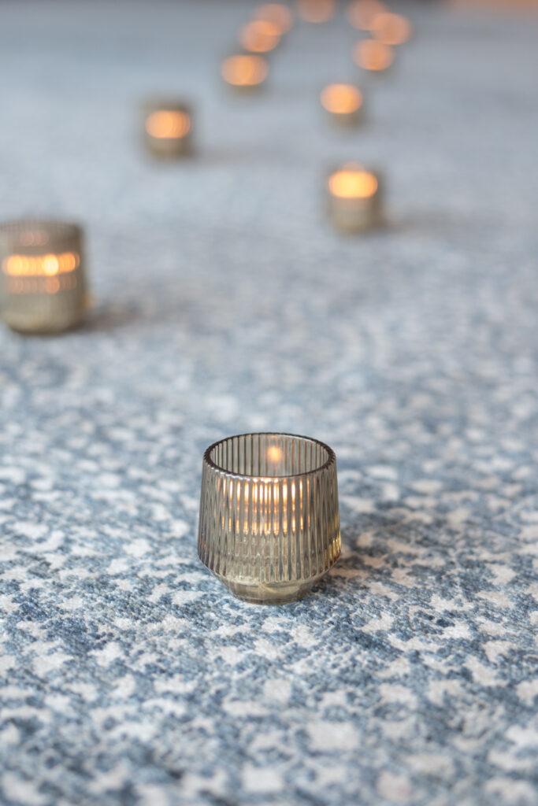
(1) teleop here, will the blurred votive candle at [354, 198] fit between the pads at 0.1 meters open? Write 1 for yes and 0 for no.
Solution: 1
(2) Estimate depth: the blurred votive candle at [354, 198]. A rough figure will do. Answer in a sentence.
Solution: I'd estimate 1.6 meters.
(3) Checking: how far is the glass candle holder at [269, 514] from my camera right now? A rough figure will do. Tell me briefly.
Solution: 0.9 meters or so.
